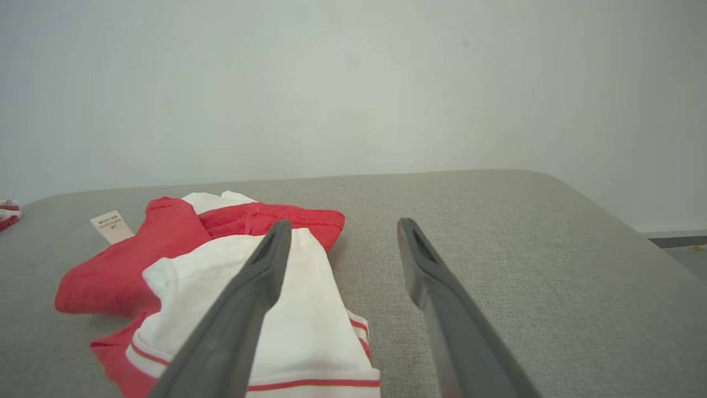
Who's farther from the camera here, the spot at pixel <153, 341> or the spot at pixel <565, 210>? Reply in plain English. Answer: Looks like the spot at pixel <565, 210>.
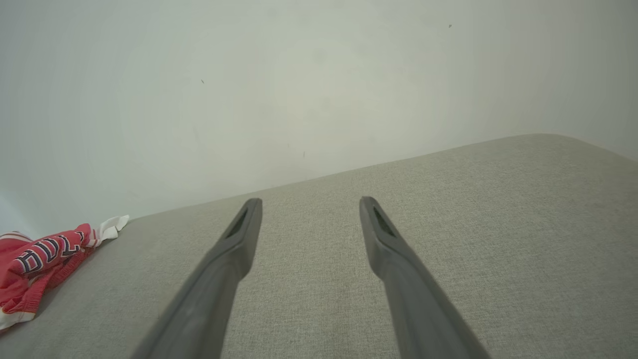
Who's farther from the camera here, the spot at pixel <484, 113> or the spot at pixel <552, 167>? Reply in plain English. Answer: Looks like the spot at pixel <484, 113>.
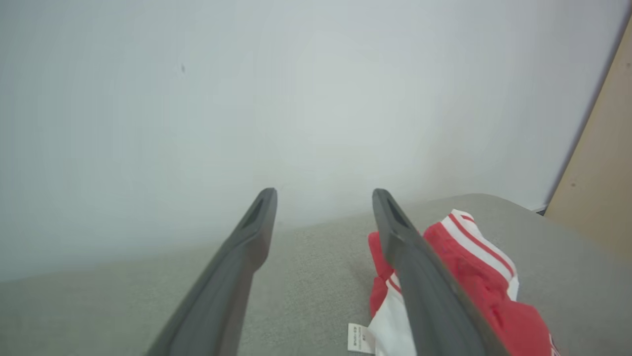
Who's farther from the camera here, the spot at pixel <281, 136> or the spot at pixel <548, 187>? Reply in plain English. Answer: Looks like the spot at pixel <548, 187>.
